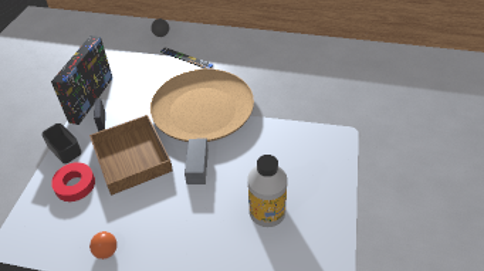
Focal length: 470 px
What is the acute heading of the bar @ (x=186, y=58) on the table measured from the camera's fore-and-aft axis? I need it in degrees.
57

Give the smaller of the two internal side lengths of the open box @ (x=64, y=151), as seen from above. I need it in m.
0.034

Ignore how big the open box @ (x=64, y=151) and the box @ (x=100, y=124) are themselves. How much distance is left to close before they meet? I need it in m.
0.048

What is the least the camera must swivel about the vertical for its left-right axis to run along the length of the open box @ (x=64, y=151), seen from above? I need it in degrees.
45

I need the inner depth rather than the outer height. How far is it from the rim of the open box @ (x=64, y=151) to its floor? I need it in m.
0.029

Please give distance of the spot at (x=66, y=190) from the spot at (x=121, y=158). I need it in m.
0.112

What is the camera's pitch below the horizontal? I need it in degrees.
48

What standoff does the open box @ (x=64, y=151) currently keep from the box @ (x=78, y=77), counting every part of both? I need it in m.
0.029

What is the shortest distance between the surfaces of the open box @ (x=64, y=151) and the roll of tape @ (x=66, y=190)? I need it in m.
0.021

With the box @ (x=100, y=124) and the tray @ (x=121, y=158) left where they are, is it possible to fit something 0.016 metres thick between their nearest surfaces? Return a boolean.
True

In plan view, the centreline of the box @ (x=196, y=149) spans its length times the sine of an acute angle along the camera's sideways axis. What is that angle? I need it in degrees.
3

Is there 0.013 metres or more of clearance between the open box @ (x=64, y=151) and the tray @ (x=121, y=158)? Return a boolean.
True

